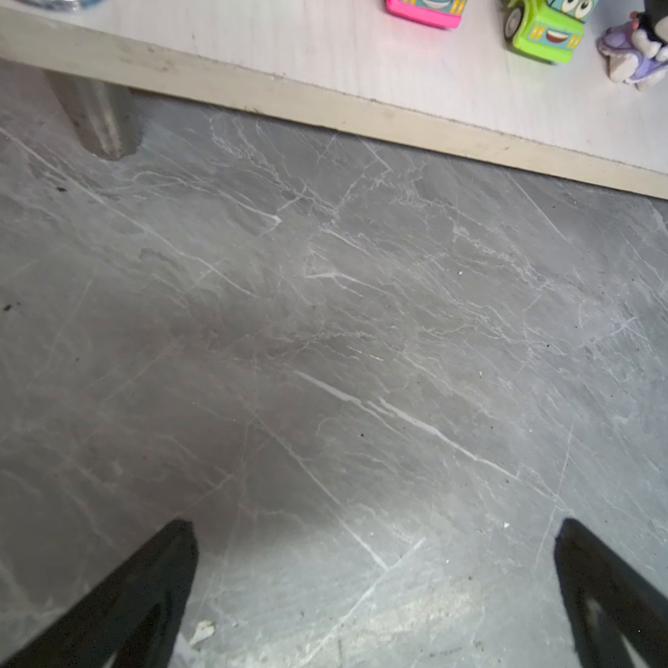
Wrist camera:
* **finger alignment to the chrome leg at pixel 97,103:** Left by 9.4cm, up by 9.4cm
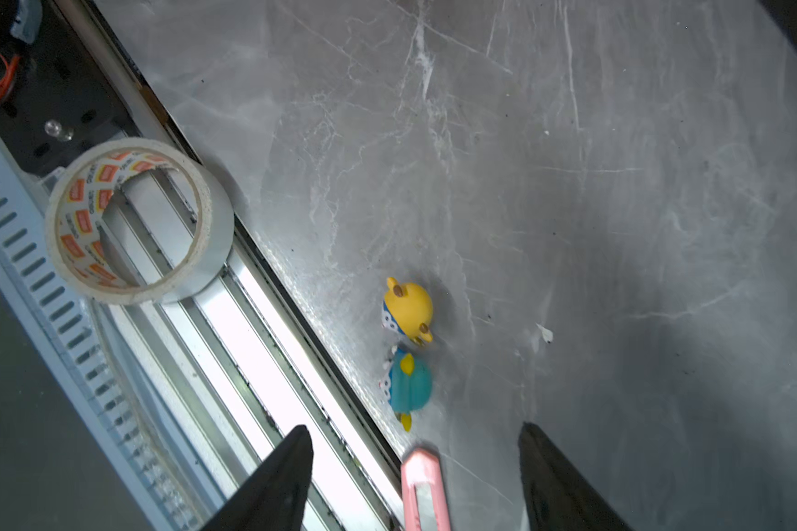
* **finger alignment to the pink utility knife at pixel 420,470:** Right by 0.2cm, down by 10.1cm
